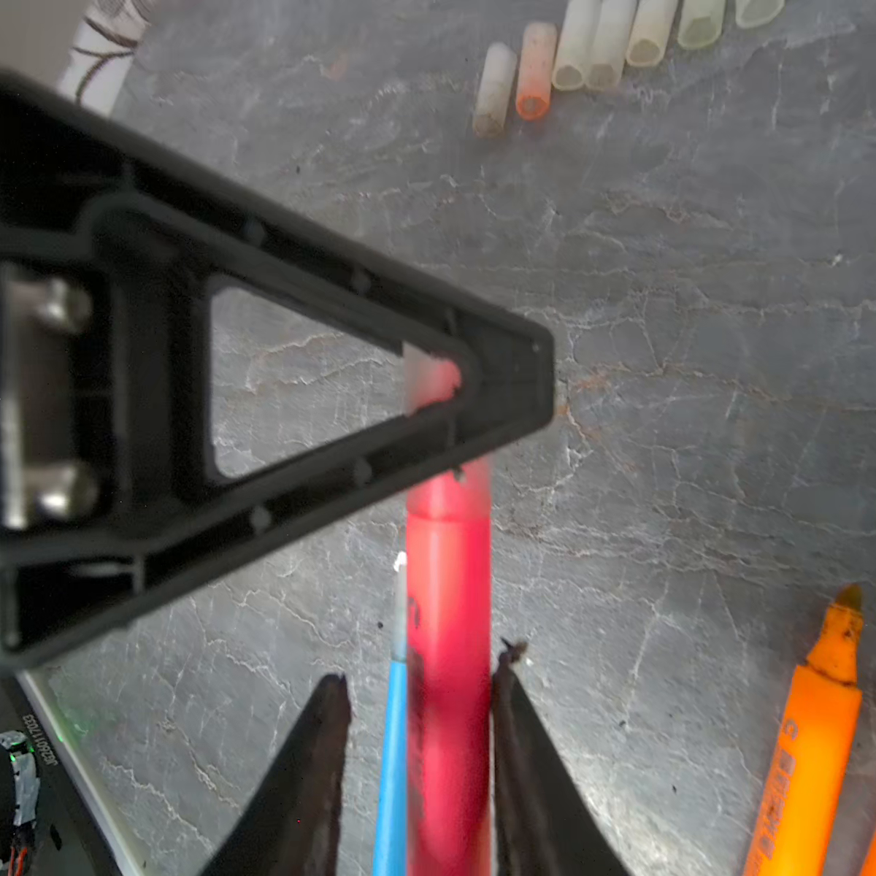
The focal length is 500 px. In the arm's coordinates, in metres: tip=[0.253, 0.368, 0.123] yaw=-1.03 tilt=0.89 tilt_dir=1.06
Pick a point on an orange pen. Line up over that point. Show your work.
Orange pen: at (811, 750)
Where the gripper would land: (560, 636)
Offset right in the image ~ 0.070 m
Offset up in the image ~ -0.023 m
Image right, in the arm's axes = (cos(yaw), sin(yaw)) = (cos(-1.03), sin(-1.03)) = (0.515, -0.857)
Image up, in the arm's axes = (-sin(yaw), cos(yaw)) = (0.857, 0.515)
Move = offset right * image right + offset up * image up = 0.070 * (0.515, -0.857) + (-0.023) * (0.857, 0.515) = (0.016, -0.072) m
Goal = tip + move = (0.253, 0.368) + (0.016, -0.072) = (0.269, 0.296) m
Distance to move = sqrt(0.016**2 + (-0.072)**2) = 0.074 m
Lined up before the move (within 0.02 m)? 0.074 >= 0.02, so no
